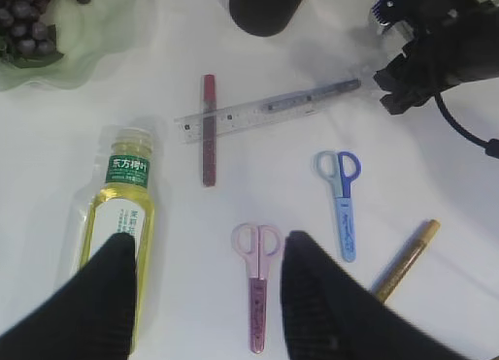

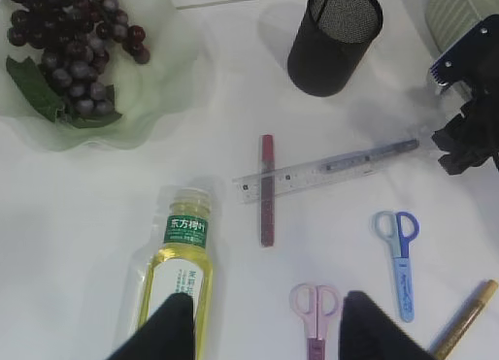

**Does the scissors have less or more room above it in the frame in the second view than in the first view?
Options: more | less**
more

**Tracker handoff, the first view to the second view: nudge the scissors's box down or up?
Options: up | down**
down

